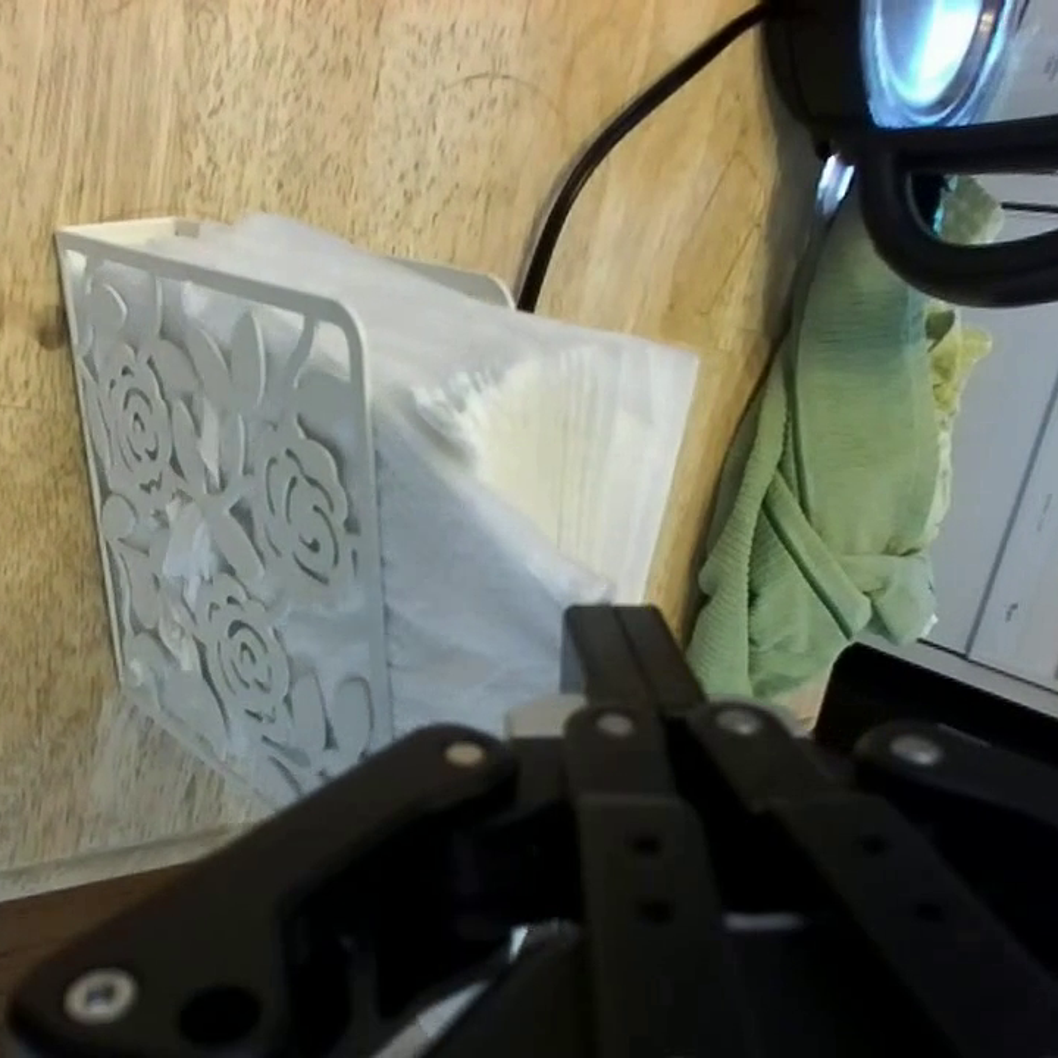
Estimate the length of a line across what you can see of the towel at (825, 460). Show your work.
True size ≈ 12.0 cm
Edge pixels: (735, 443), (949, 485)
Size in the image = √((949 - 735)² + (485 - 443)²) = 218 px
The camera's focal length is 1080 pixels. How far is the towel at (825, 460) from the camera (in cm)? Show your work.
Distance from the camera = focal length · true size / size in the image = 1080 · 12.0 / 218 = 59.4 cm
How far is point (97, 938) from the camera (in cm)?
9.2
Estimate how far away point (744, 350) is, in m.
0.559
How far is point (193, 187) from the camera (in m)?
0.331
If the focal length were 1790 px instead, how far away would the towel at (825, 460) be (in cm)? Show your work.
Distance from the camera = focal length · true size / size in the image = 1790 · 12.0 / 218 = 98.5 cm
